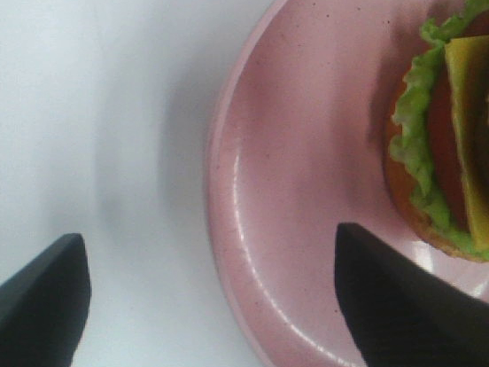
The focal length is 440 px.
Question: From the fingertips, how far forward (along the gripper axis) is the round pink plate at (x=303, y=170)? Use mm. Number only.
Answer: 75

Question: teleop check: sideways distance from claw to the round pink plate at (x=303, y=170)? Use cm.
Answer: right by 4.4

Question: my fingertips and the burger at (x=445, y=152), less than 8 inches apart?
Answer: Yes.

